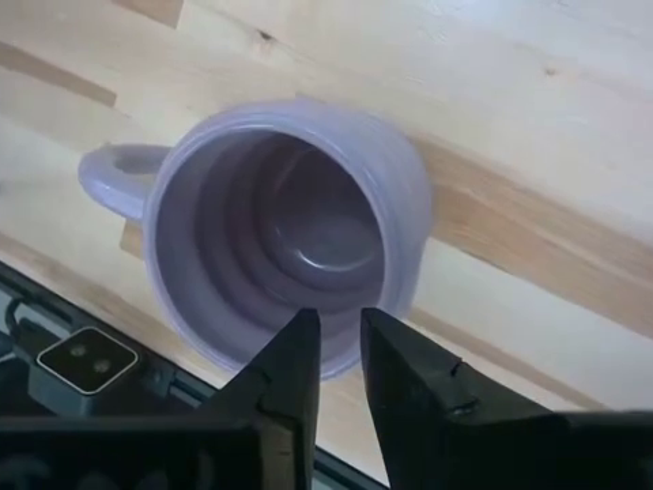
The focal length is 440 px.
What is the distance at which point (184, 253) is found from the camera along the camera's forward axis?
0.468 feet

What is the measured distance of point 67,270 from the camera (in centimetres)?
27.9

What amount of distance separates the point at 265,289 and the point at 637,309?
0.162 meters

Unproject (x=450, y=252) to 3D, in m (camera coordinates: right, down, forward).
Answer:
(0.059, 0.004, 0.215)

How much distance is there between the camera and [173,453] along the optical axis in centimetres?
3.5

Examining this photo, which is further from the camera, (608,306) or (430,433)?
(608,306)

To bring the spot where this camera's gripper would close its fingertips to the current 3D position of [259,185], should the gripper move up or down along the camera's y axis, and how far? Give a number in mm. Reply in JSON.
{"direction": "up", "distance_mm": 45}

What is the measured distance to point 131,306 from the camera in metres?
0.273

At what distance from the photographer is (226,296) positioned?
15.7 centimetres

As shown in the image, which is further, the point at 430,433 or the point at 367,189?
the point at 367,189

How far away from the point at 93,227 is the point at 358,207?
171 millimetres

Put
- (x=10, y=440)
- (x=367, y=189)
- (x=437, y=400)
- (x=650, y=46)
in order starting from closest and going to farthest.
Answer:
(x=10, y=440), (x=437, y=400), (x=367, y=189), (x=650, y=46)

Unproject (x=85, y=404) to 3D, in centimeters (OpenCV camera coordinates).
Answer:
(-12.9, 8.5, 22.6)

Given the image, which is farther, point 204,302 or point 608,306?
point 608,306

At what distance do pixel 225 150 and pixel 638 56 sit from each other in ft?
0.542

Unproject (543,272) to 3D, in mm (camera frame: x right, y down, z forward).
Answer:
(98, 13, 207)

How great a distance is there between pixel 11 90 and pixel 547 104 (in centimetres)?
29.7

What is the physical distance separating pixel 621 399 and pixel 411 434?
0.618 ft

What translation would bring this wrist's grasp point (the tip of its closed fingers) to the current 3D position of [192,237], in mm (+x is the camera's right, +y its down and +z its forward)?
(-49, -21, 37)

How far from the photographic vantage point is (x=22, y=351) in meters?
0.249

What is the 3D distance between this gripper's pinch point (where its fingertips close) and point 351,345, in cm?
2.6

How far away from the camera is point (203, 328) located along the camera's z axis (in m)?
0.138

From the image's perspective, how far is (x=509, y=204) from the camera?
20.4cm

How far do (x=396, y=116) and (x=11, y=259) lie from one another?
27.3cm

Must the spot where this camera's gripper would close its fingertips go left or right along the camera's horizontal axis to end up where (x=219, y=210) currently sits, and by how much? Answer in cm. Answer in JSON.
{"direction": "left", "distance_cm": 4.3}

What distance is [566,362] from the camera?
0.700ft

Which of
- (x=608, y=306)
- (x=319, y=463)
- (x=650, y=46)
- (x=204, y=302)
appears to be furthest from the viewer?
(x=319, y=463)
